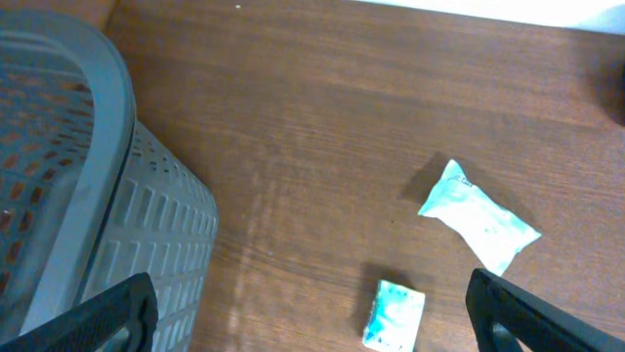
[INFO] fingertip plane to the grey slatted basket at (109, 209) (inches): 2
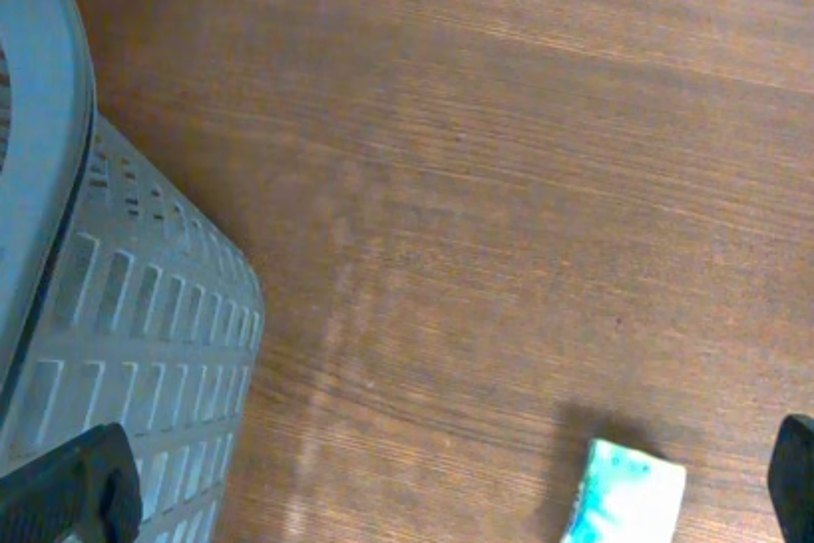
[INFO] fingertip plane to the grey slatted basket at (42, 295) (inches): 2
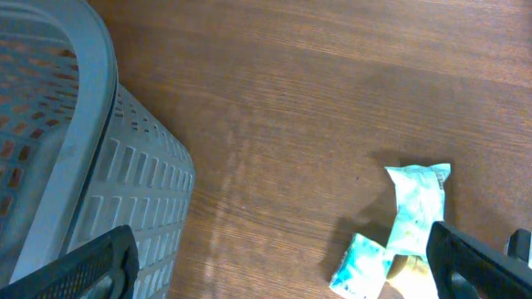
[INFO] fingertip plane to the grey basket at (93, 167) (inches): 2
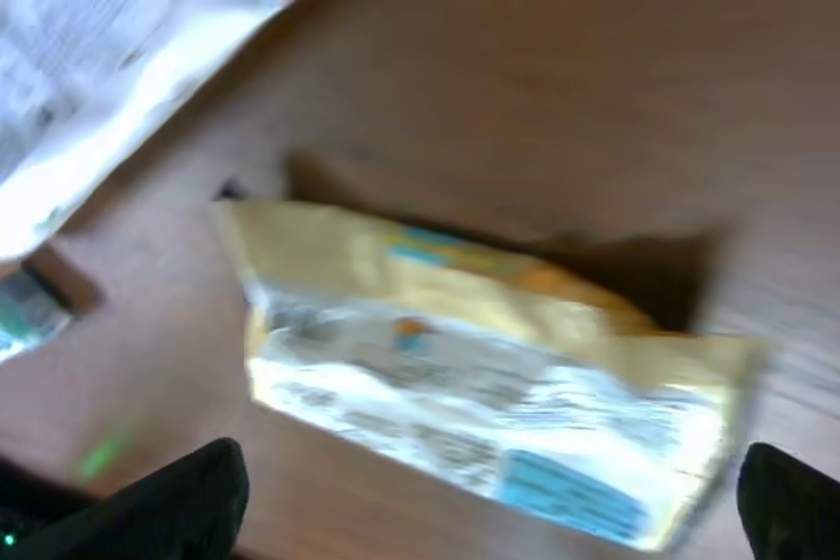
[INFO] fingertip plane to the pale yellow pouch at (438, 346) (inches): 4
